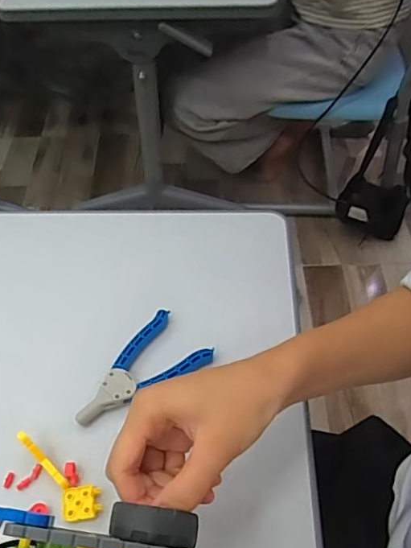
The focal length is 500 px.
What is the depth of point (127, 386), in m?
0.45
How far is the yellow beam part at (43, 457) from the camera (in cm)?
40.2
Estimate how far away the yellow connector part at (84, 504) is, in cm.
39.1
